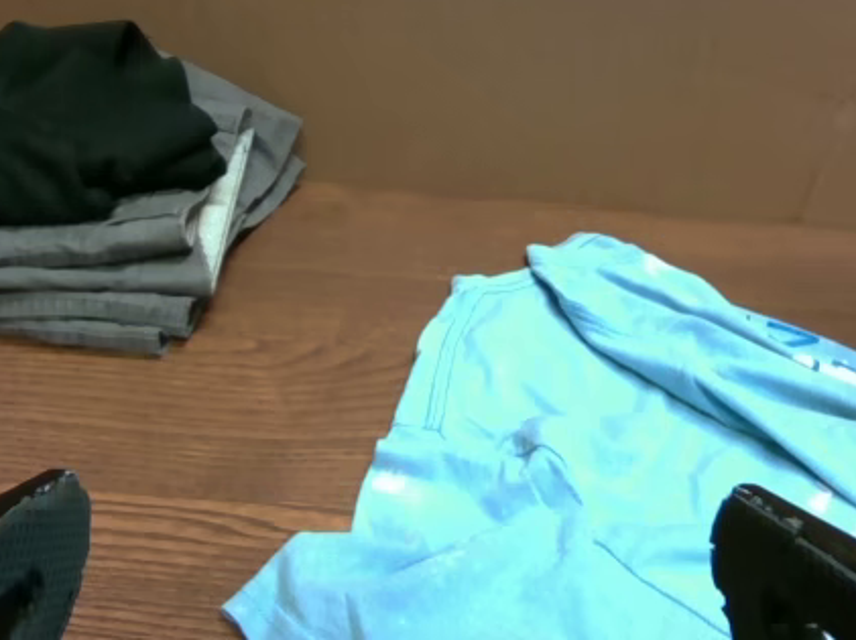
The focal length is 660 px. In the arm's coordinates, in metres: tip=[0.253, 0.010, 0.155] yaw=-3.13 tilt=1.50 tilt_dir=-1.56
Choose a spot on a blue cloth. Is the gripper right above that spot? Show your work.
Blue cloth: pixel (610, 397)
Where the gripper would land: below the image
Gap right in the image ≈ 0.134 m
Gap up in the image ≈ 0.230 m
Image right, in the arm's axes = (cos(yaw), sin(yaw)) = (cos(-3.13), sin(-3.13)) = (-1.000, -0.012)
Image up, in the arm's axes = (-sin(yaw), cos(yaw)) = (0.012, -1.000)
Move = gap right * image right + gap up * image up = 0.134 * (-1.000, -0.012) + 0.230 * (0.012, -1.000) = (-0.131, -0.232) m
Target = tip + move = (0.253, 0.010) + (-0.131, -0.232) = (0.122, -0.222) m
Length of the move = sqrt((-0.131)^2 + (-0.232)^2) = 0.266 m
Lined up (within 0.02 m)? 0.266 >= 0.02, so no
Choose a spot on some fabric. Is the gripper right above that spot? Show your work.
Fabric: pixel (13, 133)
Where the gripper would land: below the image
Gap right in the image ≈ -0.230 m
Gap up in the image ≈ 0.315 m
Image right, in the arm's axes = (cos(yaw), sin(yaw)) = (cos(-3.13), sin(-3.13)) = (-1.000, -0.012)
Image up, in the arm's axes = (-sin(yaw), cos(yaw)) = (0.012, -1.000)
Move = gap right * image right + gap up * image up = -0.230 * (-1.000, -0.012) + 0.315 * (0.012, -1.000) = (0.234, -0.312) m
Target = tip + move = (0.253, 0.010) + (0.234, -0.312) = (0.487, -0.302) m
Length of the move = sqrt(0.234^2 + (-0.312)^2) = 0.390 m
Lined up (within 0.02 m)? 0.390 >= 0.02, so no
